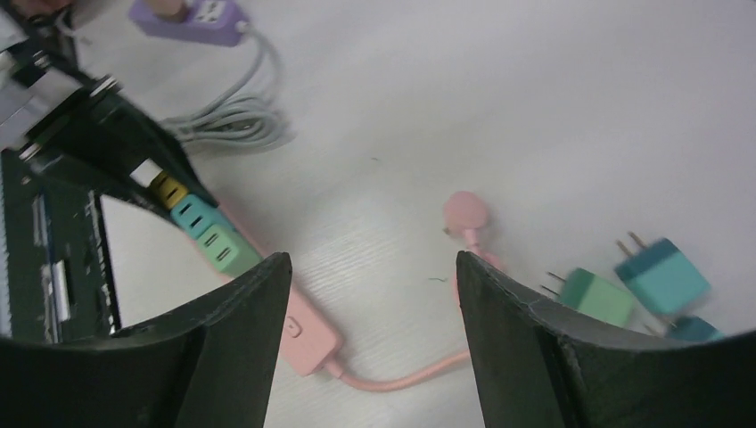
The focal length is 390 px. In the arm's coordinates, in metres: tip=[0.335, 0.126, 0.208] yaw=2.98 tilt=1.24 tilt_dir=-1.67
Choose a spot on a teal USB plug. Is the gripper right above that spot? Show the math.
Teal USB plug: at (232, 256)
Going straight down, the gripper lands at: (414, 312)
Gap right in the picture ≈ -0.137 m
Gap up in the picture ≈ 0.038 m
Picture right, in the arm's axes = (cos(yaw), sin(yaw)) = (cos(2.98), sin(2.98)) = (-0.987, 0.161)
Picture up, in the arm's axes = (-sin(yaw), cos(yaw)) = (-0.161, -0.987)
Move = gap right × picture right + gap up × picture up = -0.137 × (-0.987, 0.161) + 0.038 × (-0.161, -0.987) = (0.129, -0.060) m
Goal = tip + move = (0.335, 0.126) + (0.129, -0.060) = (0.464, 0.066) m
Length of the move = √(0.129² + (-0.060)²) = 0.142 m
Lined up (within 0.02 m)? 0.142 ≥ 0.02, so no
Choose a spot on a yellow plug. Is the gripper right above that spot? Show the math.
Yellow plug: at (166, 187)
Going straight down, the gripper lands at: (414, 312)
Gap right in the picture ≈ -0.214 m
Gap up in the picture ≈ 0.105 m
Picture right, in the arm's axes = (cos(yaw), sin(yaw)) = (cos(2.98), sin(2.98)) = (-0.987, 0.161)
Picture up, in the arm's axes = (-sin(yaw), cos(yaw)) = (-0.161, -0.987)
Move = gap right × picture right + gap up × picture up = -0.214 × (-0.987, 0.161) + 0.105 × (-0.161, -0.987) = (0.194, -0.138) m
Goal = tip + move = (0.335, 0.126) + (0.194, -0.138) = (0.529, -0.012) m
Length of the move = √(0.194² + (-0.138)²) = 0.238 m
Lined up (within 0.02 m)? 0.238 ≥ 0.02, so no
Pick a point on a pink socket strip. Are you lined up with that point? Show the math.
Pink socket strip: at (310, 339)
Going straight down, the gripper lands at: (414, 312)
Gap right in the picture ≈ -0.084 m
Gap up in the picture ≈ -0.023 m
Picture right, in the arm's axes = (cos(yaw), sin(yaw)) = (cos(2.98), sin(2.98)) = (-0.987, 0.161)
Picture up, in the arm's axes = (-sin(yaw), cos(yaw)) = (-0.161, -0.987)
Move = gap right × picture right + gap up × picture up = -0.084 × (-0.987, 0.161) + (-0.023) × (-0.161, -0.987) = (0.087, 0.009) m
Goal = tip + move = (0.335, 0.126) + (0.087, 0.009) = (0.422, 0.135) m
Length of the move = √(0.087² + 0.009²) = 0.087 m
Lined up (within 0.02 m)? 0.087 ≥ 0.02, so no
